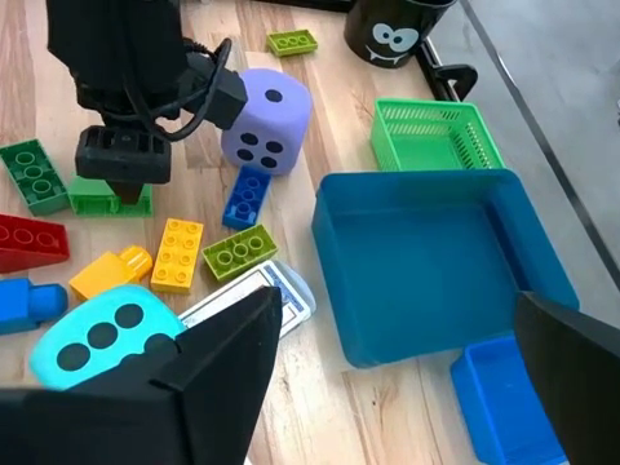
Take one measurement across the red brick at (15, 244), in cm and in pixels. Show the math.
Actual size ≈ 4.3 cm
Opposite edges: (11, 271), (21, 217)
Apparent size = √((21 − 11)² + (271 − 217)²) = 55 px
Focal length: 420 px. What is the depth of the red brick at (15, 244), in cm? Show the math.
Distance = focal length × actual size ÷ apparent size = 420 × 4.3 ÷ 55 = 32.8 cm
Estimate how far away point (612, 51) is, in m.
3.01
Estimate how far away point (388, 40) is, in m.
0.58
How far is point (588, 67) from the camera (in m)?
2.76
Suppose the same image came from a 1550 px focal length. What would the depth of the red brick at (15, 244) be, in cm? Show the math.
Distance = focal length × actual size ÷ apparent size = 1550 × 4.3 ÷ 55 = 121.2 cm
